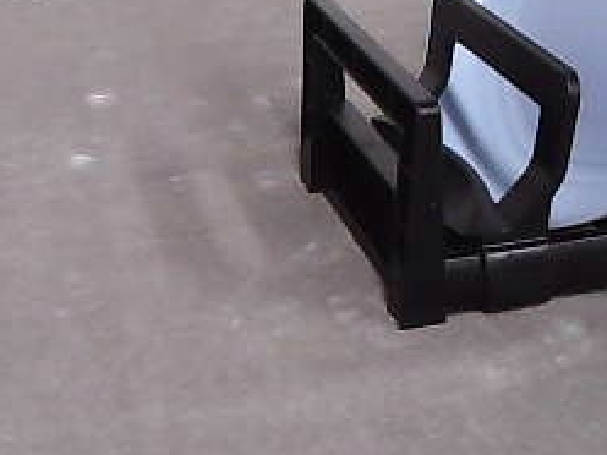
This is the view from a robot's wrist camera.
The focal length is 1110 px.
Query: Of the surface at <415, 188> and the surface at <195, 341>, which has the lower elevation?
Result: surface at <195, 341>
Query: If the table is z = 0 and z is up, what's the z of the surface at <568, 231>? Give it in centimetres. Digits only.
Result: 2.0
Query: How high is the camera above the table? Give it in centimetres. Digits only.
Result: 20.7
